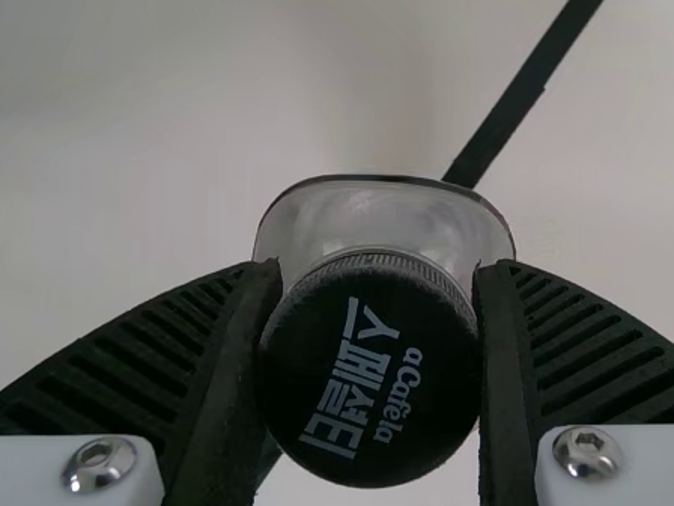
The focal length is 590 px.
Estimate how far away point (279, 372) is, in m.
0.096
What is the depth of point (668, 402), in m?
0.077
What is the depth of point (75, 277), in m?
0.303
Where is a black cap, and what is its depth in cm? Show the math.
Location: (367, 357)
Opposite edges: (369, 250), (369, 487)
Size in pixels = 487 - 250 = 237 px
Actual size ≈ 3.9 cm
Distance from the camera = focal length × actual size / size in pixels = 590 × 3.9 / 237 = 9.7 cm
